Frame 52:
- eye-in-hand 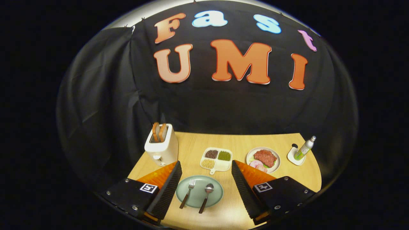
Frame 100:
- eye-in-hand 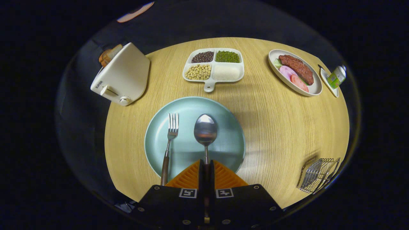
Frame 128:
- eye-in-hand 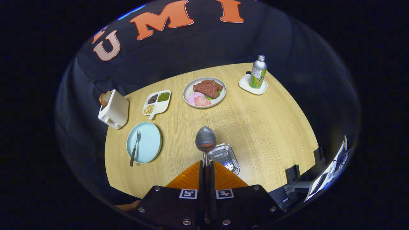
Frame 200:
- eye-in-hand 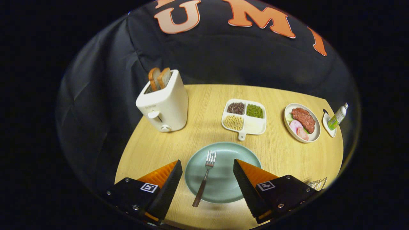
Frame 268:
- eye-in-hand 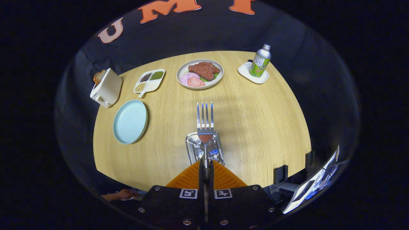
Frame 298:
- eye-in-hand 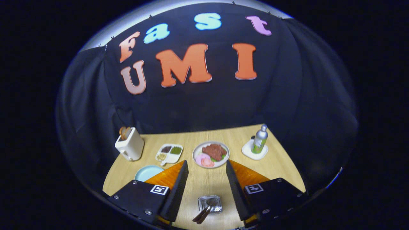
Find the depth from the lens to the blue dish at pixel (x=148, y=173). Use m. The camera sees the blue dish at pixel (x=148, y=173) at a depth of 0.430 m.
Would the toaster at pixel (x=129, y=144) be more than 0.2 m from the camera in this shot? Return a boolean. True
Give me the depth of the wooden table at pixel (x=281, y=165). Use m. In this image, the depth of the wooden table at pixel (x=281, y=165) is roughly 0.383 m.
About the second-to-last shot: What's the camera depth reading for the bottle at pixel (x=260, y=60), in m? The bottle at pixel (x=260, y=60) appears at a camera distance of 0.304 m.
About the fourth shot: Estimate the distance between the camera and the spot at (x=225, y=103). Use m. Looking through the camera, the spot at (x=225, y=103) is about 0.450 m away.
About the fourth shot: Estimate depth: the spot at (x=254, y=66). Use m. From where the picture was taken, the spot at (x=254, y=66) is about 0.477 m away.
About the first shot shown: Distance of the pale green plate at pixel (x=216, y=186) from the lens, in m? In camera coordinates, the pale green plate at pixel (x=216, y=186) has a depth of 0.360 m.
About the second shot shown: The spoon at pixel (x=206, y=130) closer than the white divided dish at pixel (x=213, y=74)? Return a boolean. True
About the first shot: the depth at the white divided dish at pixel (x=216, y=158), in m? The estimated depth of the white divided dish at pixel (x=216, y=158) from the camera is 0.522 m.
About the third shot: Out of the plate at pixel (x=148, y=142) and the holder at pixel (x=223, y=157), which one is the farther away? Of the plate at pixel (x=148, y=142) and the holder at pixel (x=223, y=157), the one farther from the camera is the plate.
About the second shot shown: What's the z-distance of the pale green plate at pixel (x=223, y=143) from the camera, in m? The pale green plate at pixel (x=223, y=143) lies at roughly 0.192 m from the camera.
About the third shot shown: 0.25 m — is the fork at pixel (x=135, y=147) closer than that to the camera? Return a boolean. False
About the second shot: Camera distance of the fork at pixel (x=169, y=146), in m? From where the picture was taken, the fork at pixel (x=169, y=146) is about 0.196 m away.
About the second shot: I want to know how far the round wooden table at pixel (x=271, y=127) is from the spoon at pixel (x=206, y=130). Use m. The 3D distance between the round wooden table at pixel (x=271, y=127) and the spoon at pixel (x=206, y=130) comes to 0.138 m.
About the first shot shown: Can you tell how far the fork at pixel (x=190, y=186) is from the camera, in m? The range from the camera to the fork at pixel (x=190, y=186) is 0.367 m.
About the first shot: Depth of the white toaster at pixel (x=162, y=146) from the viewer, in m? The z-distance from the camera to the white toaster at pixel (x=162, y=146) is 0.410 m.
